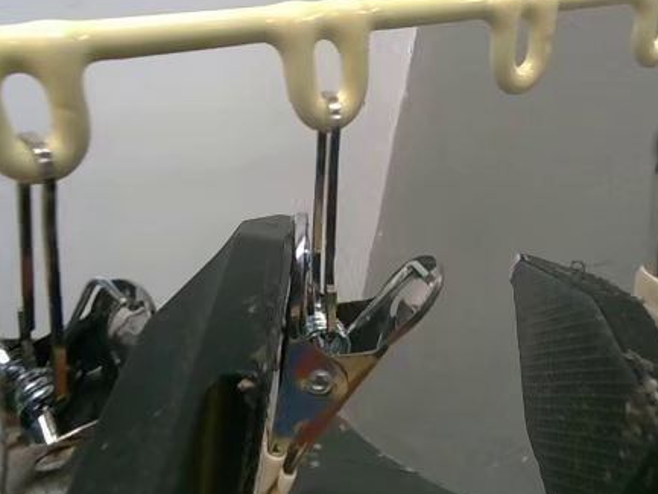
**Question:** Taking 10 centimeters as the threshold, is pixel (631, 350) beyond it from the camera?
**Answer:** No.

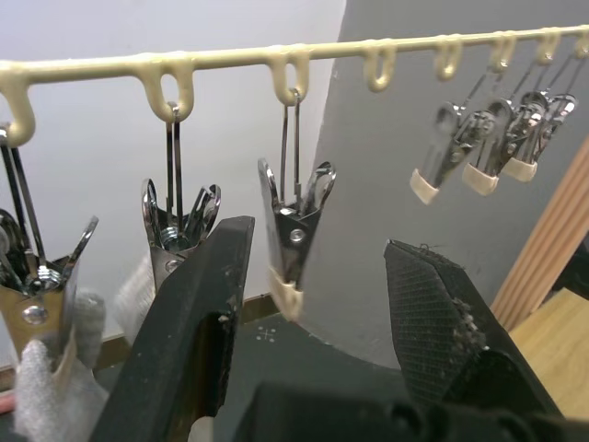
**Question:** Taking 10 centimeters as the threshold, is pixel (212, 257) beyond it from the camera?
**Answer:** No.

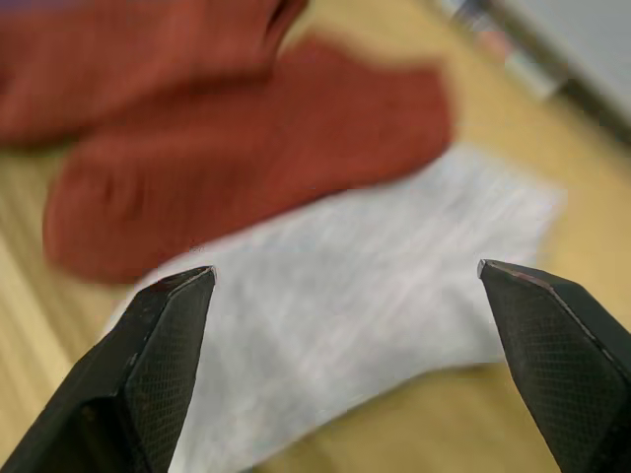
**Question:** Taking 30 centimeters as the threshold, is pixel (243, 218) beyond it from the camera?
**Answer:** No.

